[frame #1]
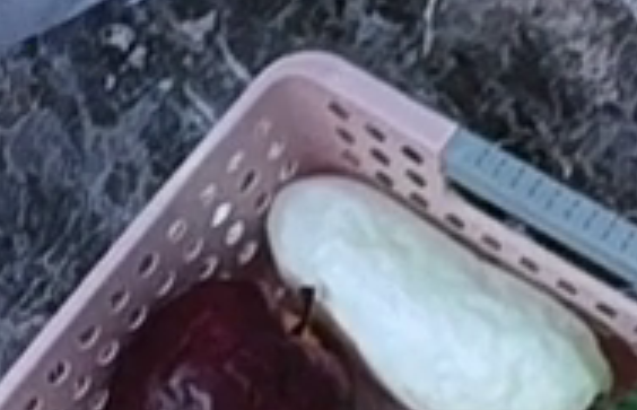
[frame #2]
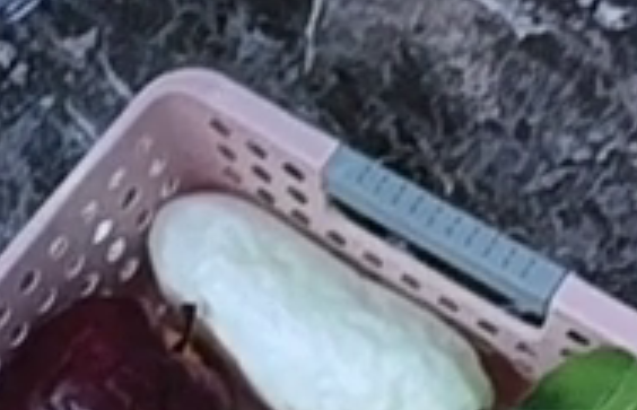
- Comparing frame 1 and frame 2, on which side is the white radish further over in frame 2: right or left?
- Left.
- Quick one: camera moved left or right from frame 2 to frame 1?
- Left.
